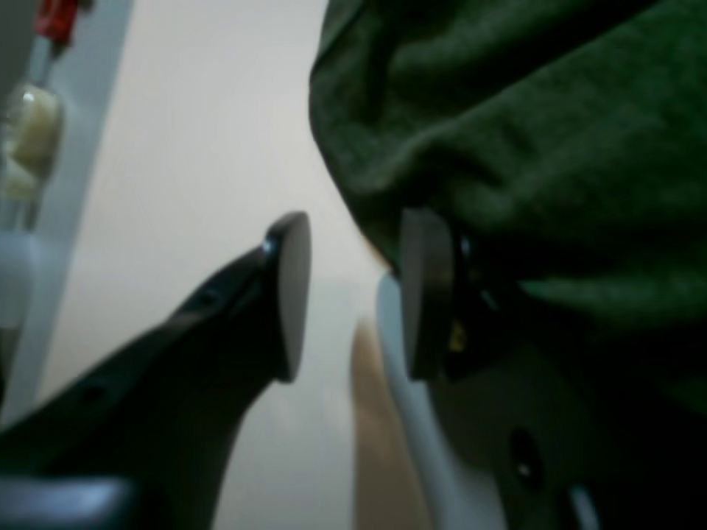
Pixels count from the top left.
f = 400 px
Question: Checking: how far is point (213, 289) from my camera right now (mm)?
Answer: 83 mm

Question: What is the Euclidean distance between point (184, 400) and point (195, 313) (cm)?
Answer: 1.6 cm

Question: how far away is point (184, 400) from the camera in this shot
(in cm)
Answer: 6.7 cm

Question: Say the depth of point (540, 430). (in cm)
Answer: 6.6 cm

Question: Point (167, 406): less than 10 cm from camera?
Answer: Yes

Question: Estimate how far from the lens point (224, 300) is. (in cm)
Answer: 8.0 cm

